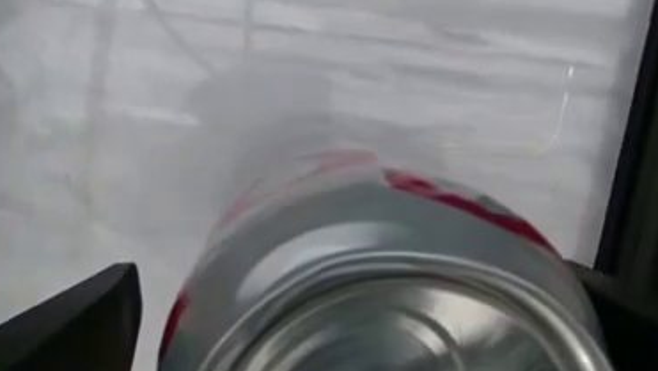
Operator: Say how far the white can at x=398, y=368 is from the spot at x=103, y=57. (in inches) No need to be exact. Digits only.
Robot: 6
Operator: Estimate the camera's range to the white can at x=398, y=368. (in inches) No need to be exact. Digits only.
Robot: 3
Operator: In the actual world, the spot at x=593, y=7 is how far from the spot at x=417, y=13? (in inches) No need to be exact. Digits only.
Robot: 2
Operator: Need depth of the spot at x=392, y=68 from the camera. (in inches) No need to be exact. Digits only.
Robot: 7
Operator: The spot at x=110, y=228 to the spot at x=392, y=68, how far? (in inches) No need to be exact. Digits only.
Robot: 4
Operator: What is the depth value of the spot at x=593, y=7? (in inches) No need to be exact. Digits only.
Robot: 8
Operator: Please report the distance between the lens and the spot at x=417, y=13. (in inches) No need to be exact. Digits only.
Robot: 7
